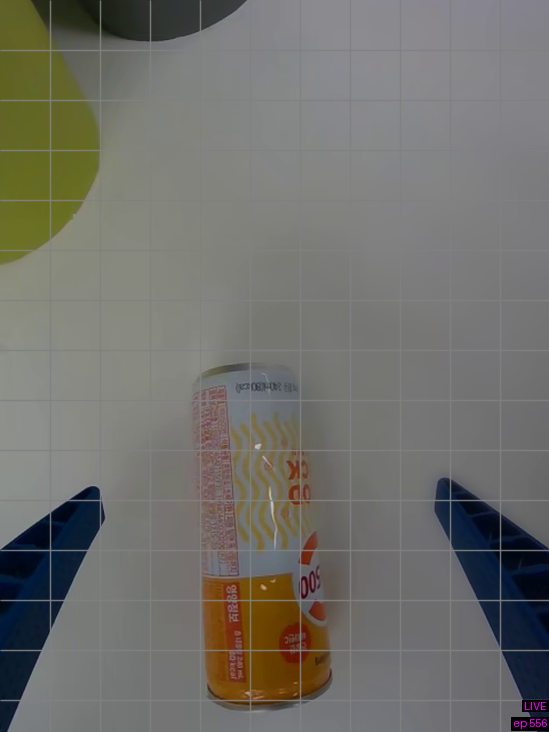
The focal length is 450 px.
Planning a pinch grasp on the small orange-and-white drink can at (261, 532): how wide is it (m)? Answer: Roughly 0.049 meters.
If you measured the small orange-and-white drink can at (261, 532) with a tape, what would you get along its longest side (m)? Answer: Roughly 0.131 meters.
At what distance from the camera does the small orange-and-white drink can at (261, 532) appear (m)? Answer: Roughly 0.180 meters.
